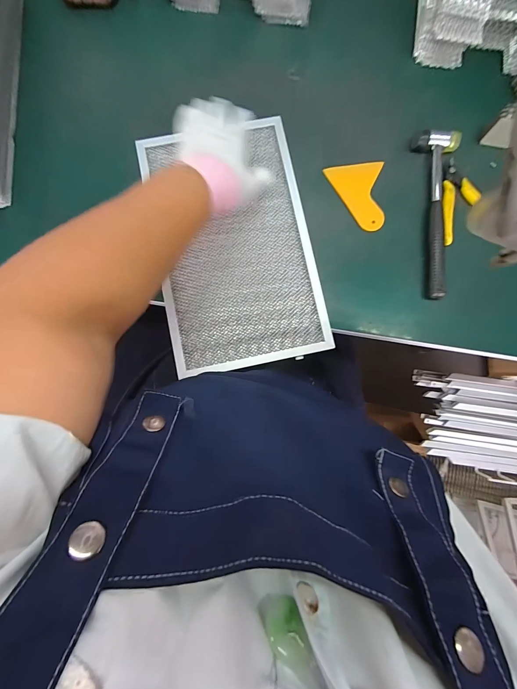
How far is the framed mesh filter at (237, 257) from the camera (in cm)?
40.0
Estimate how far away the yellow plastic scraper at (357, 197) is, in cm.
42.0
